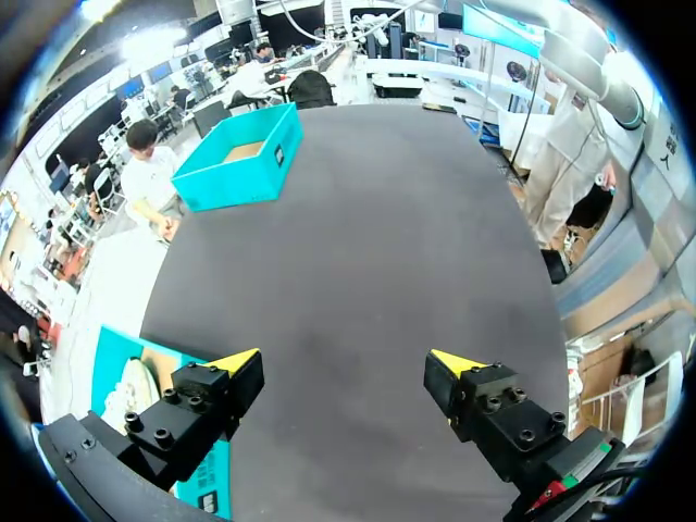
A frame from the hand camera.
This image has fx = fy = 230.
How much farther from the camera is pixel (457, 283) than pixel (353, 378)? -> 2.5 inches
How much distance separates the camera from pixel (511, 121)? -> 53.6 inches
I want to know how far pixel (345, 458) is from the camera. -> 10.2 inches
Which one is closer to the lens, pixel (226, 350) or pixel (342, 236), in this image? -> pixel (226, 350)
Estimate the camera's range to pixel (343, 310). -> 15.2 inches
Now find how far pixel (342, 236) is from pixel (343, 310). -> 6.2 inches
From pixel (457, 283), how far is pixel (511, 121)? -> 82.7 inches
